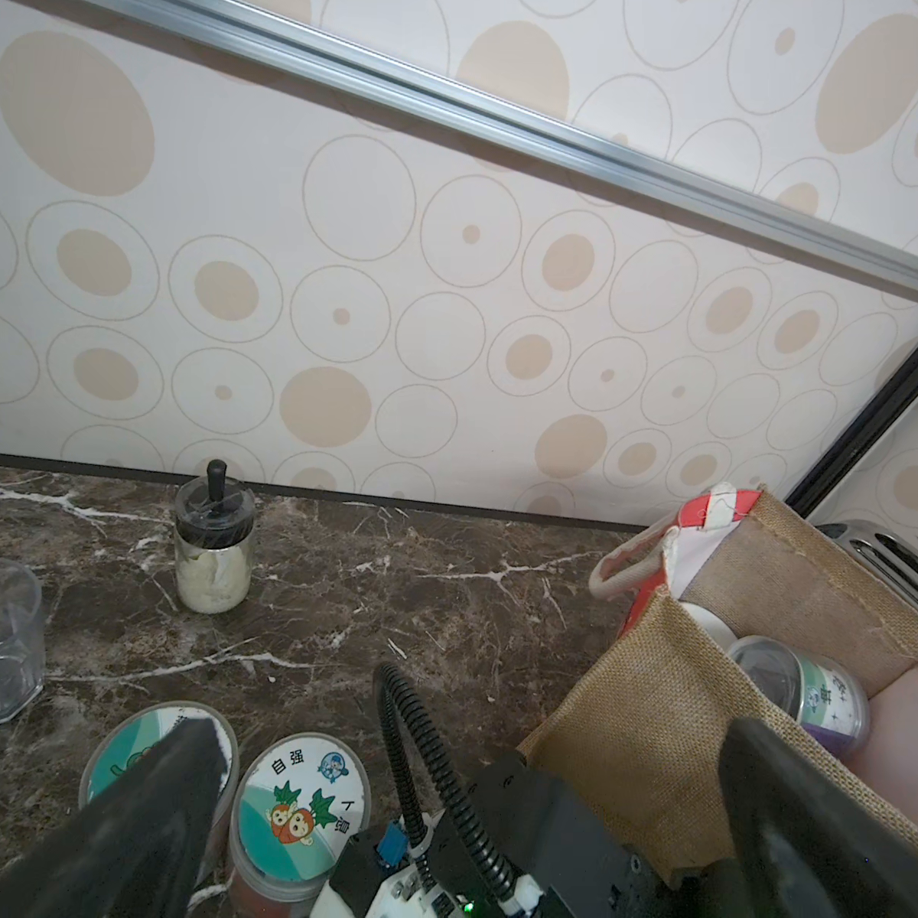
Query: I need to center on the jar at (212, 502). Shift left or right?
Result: Should be left.
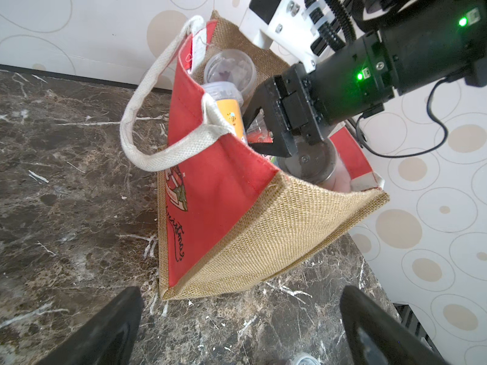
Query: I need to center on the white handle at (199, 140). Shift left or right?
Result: Should be left.
